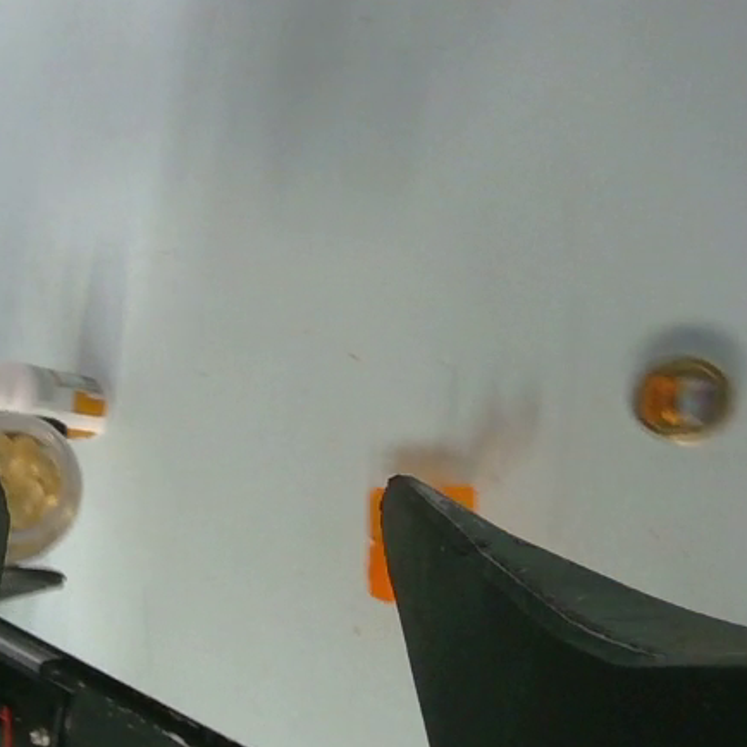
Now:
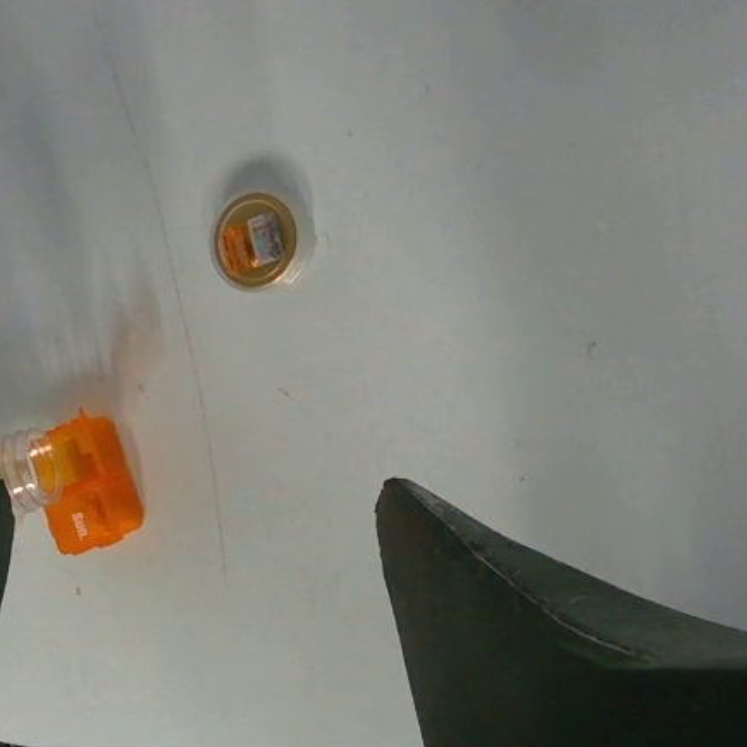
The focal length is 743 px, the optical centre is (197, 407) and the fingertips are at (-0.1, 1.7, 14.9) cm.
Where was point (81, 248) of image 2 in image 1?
[477, 342]
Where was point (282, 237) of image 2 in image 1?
[716, 407]
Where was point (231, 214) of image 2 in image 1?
[666, 368]
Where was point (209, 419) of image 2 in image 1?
[562, 531]
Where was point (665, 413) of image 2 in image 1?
out of view
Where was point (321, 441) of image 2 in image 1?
[681, 592]
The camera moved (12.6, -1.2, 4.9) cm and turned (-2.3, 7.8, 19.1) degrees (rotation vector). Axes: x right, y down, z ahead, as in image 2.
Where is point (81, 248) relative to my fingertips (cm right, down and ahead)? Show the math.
Same point in image 1: (477, 342)
Lens distortion: small
With the camera's turn undone = (477, 342) rotated by (2.3, -7.8, -19.1) degrees = (330, 246)
Shift in x = 330 - 81 = 249 px
Pixels from centre = 330 - 197 = 133 px
Depth = (focal length × move right - pixels from centre × move ahead) / shift = (743 × 12.6 - 133 × 4.9) / 249 = (9361.8 - 651.7) / 249 = 8710.1 / 249 = 35.0 cm
Right of the camera = (x - centre x) × depth / focal length = (81 - 197) × 35.0 / 743 = -5.5 cm
Down from the camera = (y - centre y) × depth / focal length = (248 - 407) × 35.0 / 743 = -7.5 cm
From the fingertips = (right, down, depth) - fingertips = (-5.5, -7.5, 35.0) - (-0.1, 1.7, 14.9) = (-5.4, -9.2, 20.1) cm
Between the fingers? no
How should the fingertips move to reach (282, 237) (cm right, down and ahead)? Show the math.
Same point in image 1: (716, 407)
Lens distortion: small
With the camera's turn undone = (716, 407) rotated by (2.3, -7.8, -19.1) degrees = (551, 237)
Shift in x = 551 - 282 = 269 px
Pixels from centre = 551 - 197 = 354 px
Depth = (focal length × move right - pixels from centre × move ahead) / shift = (743 × 12.6 - 354 × 4.9) / 269 = (9361.8 - 1734.6) / 269 = 7627.2 / 269 = 28.4 cm
Right of the camera = (x - centre x) × depth / focal length = (282 - 197) × 28.4 / 743 = 3.2 cm
Down from the camera = (y - centre y) × depth / focal length = (237 - 407) × 28.4 / 743 = -6.5 cm
From the fingertips = (right, down, depth) - fingertips = (3.2, -6.5, 28.4) - (-0.1, 1.7, 14.9) = (3.3, -8.2, 13.5) cm
Between the fingers? no
